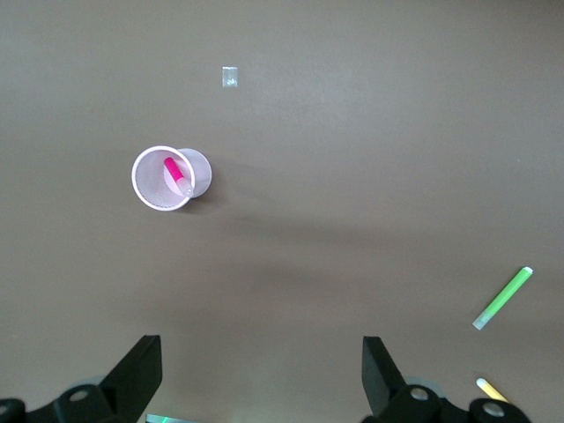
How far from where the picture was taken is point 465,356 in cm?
59.6

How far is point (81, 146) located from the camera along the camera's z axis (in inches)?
22.45

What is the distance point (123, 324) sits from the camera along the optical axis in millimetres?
630

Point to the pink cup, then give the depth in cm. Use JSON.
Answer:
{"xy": [160, 179], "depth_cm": 54.7}

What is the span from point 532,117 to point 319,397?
1.938ft

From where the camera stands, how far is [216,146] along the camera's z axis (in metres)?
0.555

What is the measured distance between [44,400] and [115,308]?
26.3cm

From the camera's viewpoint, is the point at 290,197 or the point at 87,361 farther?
the point at 87,361

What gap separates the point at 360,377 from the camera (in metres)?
0.618

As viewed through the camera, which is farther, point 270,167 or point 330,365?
point 330,365

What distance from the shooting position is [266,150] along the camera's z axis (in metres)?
0.550

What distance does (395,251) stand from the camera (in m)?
0.568

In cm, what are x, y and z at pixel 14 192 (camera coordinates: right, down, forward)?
(-47.5, -4.0, 59.4)

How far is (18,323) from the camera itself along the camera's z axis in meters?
0.645

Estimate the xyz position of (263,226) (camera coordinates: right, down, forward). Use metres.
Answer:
(-0.035, 0.018, 0.575)

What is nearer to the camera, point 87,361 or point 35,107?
point 35,107

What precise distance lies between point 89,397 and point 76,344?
0.667 m

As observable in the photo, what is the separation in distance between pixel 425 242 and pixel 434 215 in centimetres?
4.7
